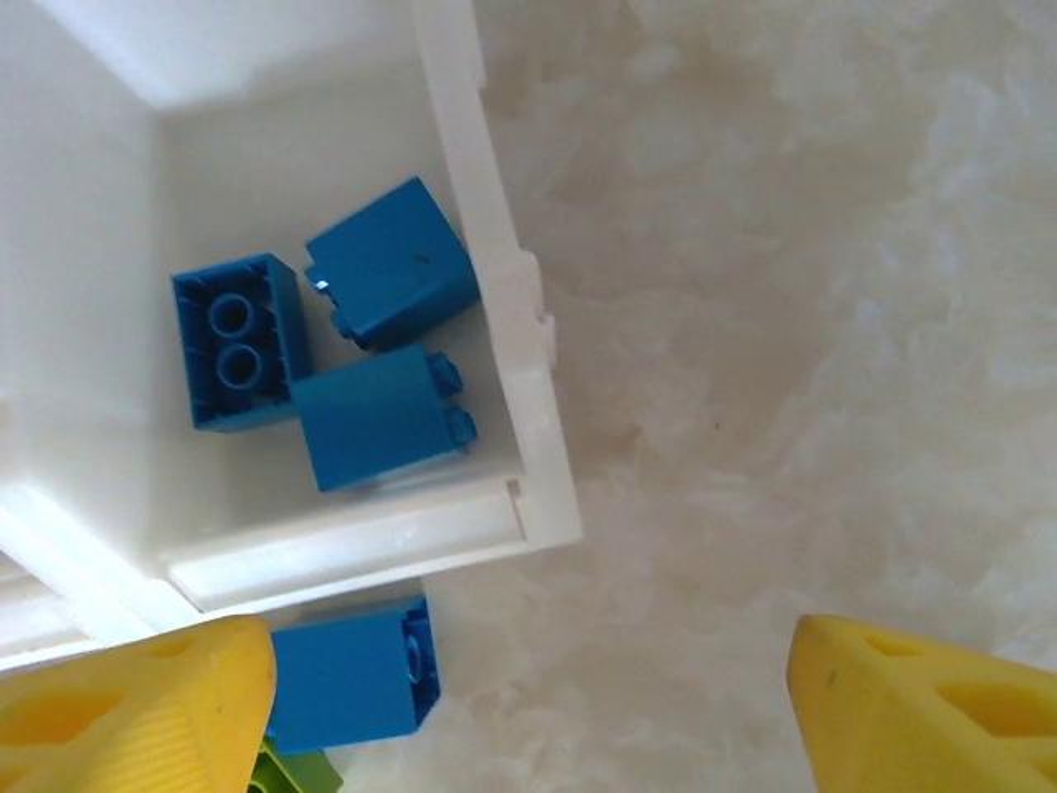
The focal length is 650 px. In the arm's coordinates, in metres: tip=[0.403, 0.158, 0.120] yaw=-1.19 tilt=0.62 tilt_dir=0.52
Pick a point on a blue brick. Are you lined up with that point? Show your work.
Blue brick: pixel (393, 271)
Spot straight below the gripper: (567, 575)
Error right in the image ≈ -0.045 m
Error up in the image ≈ 0.087 m
Image right, in the arm's axes = (cos(yaw), sin(yaw)) = (cos(-1.19), sin(-1.19)) = (0.372, -0.928)
Image up, in the arm's axes = (-sin(yaw), cos(yaw)) = (0.928, 0.372)
Move = error right × image right + error up × image up = -0.045 × (0.372, -0.928) + 0.087 × (0.928, 0.372) = (0.064, 0.074) m
Goal = tip + move = (0.403, 0.158) + (0.064, 0.074) = (0.467, 0.232) m
Distance to move = √(0.064² + 0.074²) = 0.098 m
Lined up (within 0.02 m)? 0.098 ≥ 0.02, so no
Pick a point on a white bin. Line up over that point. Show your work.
White bin: pixel (182, 132)
Spot straight below the gripper: (567, 575)
Error right in the image ≈ -0.131 m
Error up in the image ≈ 0.152 m
Image right, in the arm's axes = (cos(yaw), sin(yaw)) = (cos(-1.19), sin(-1.19)) = (0.372, -0.928)
Image up, in the arm's axes = (-sin(yaw), cos(yaw)) = (0.928, 0.372)
Move = error right × image right + error up × image up = -0.131 × (0.372, -0.928) + 0.152 × (0.928, 0.372) = (0.092, 0.178) m
Goal = tip + move = (0.403, 0.158) + (0.092, 0.178) = (0.495, 0.336) m
Distance to move = √(0.092² + 0.178²) = 0.200 m
Lined up already (within 0.02 m)? 0.200 ≥ 0.02, so no
